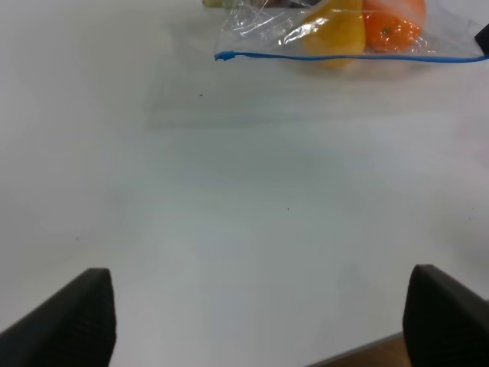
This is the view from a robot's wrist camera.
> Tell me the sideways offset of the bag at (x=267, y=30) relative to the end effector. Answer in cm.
Right 1.9 cm
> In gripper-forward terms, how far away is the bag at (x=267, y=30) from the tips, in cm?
42.1 cm
